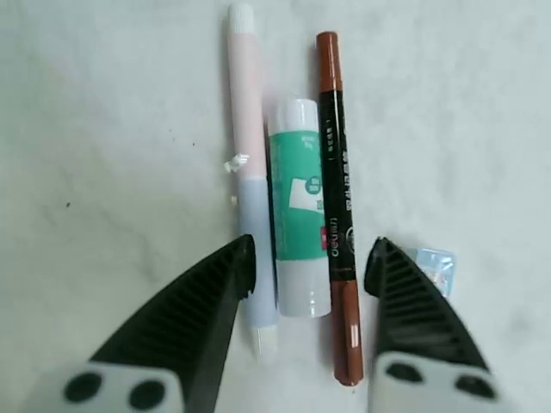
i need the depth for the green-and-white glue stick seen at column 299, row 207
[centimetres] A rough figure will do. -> 15
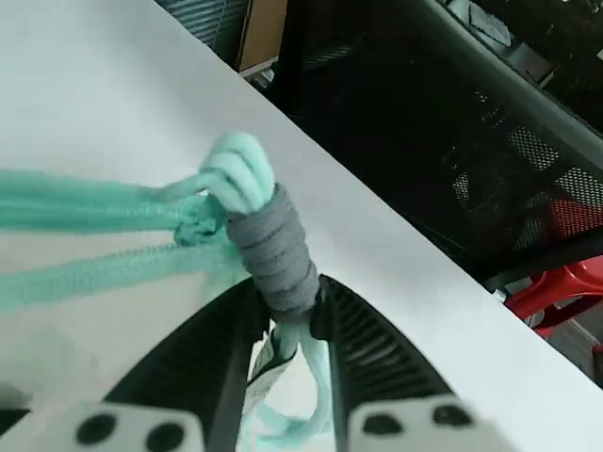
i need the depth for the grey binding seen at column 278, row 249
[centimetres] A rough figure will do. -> 11
